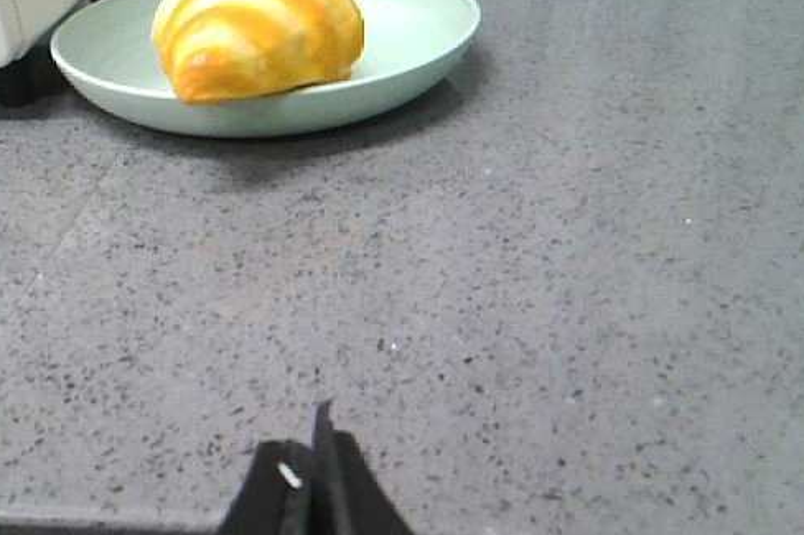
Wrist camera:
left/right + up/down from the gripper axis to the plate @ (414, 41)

Right 54 millimetres, up 40 millimetres.

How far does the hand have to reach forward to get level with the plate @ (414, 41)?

316 millimetres.

